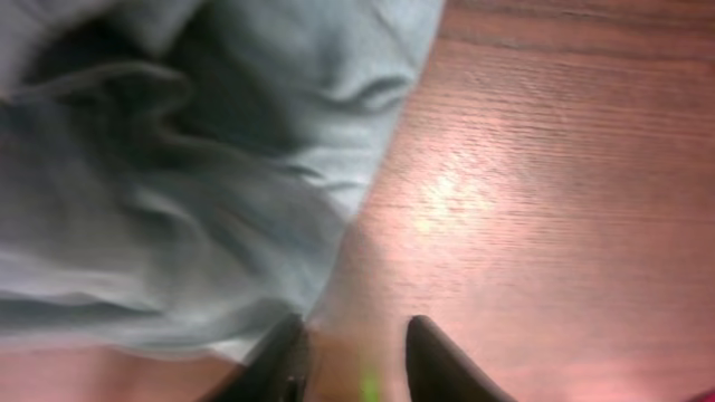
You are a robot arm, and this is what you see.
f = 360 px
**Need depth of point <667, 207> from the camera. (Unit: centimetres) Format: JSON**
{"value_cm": 18.2}

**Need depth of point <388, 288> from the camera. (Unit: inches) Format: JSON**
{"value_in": 7.7}

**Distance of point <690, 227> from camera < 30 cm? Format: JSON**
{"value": true}

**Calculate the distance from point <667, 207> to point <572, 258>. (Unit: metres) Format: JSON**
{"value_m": 0.051}

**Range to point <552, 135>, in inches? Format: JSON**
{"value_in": 5.8}

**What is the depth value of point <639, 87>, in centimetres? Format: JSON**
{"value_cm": 13.9}

